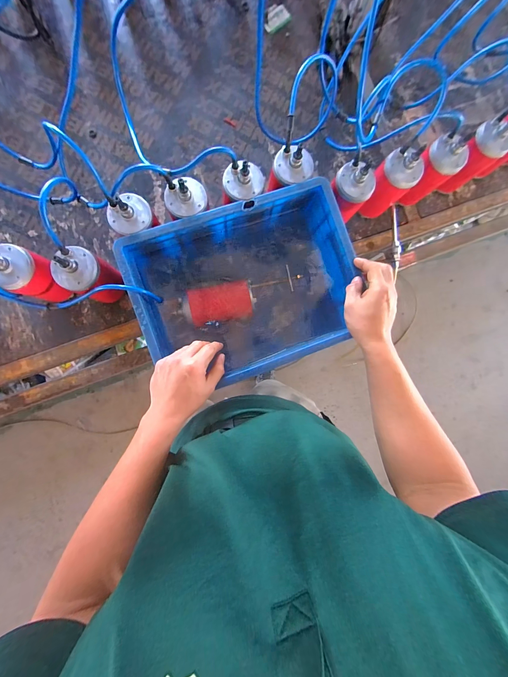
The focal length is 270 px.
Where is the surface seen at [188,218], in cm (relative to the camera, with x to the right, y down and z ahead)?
(-11.4, -20.9, 46.0)

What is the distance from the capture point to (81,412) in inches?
51.14

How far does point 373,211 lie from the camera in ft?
2.049

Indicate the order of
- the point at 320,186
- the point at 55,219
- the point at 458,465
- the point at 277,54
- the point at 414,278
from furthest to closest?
the point at 414,278
the point at 277,54
the point at 55,219
the point at 320,186
the point at 458,465

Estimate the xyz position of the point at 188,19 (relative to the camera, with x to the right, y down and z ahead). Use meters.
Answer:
(-0.149, -0.725, 0.602)

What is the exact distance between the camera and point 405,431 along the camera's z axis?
38.3 cm

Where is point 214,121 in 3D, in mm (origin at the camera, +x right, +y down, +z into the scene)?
(-90, -497, 607)

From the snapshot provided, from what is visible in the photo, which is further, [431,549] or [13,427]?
[13,427]

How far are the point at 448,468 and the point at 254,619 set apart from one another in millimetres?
317

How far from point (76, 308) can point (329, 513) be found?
1.968 feet

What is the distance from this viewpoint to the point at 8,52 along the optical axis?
1.831ft

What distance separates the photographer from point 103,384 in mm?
1298

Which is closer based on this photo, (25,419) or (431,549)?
(431,549)

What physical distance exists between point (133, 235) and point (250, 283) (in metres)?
0.227

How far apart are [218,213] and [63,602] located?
0.548m

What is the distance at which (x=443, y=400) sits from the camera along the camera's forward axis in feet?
4.721

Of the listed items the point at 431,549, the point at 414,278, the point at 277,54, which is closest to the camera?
the point at 431,549

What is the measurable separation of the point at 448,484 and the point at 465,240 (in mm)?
600

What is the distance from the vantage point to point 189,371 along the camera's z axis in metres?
0.392

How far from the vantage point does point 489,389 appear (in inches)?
58.24

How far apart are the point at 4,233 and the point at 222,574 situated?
73.2 cm

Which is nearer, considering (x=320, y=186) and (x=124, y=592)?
(x=124, y=592)

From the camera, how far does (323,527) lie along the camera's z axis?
8.47 inches
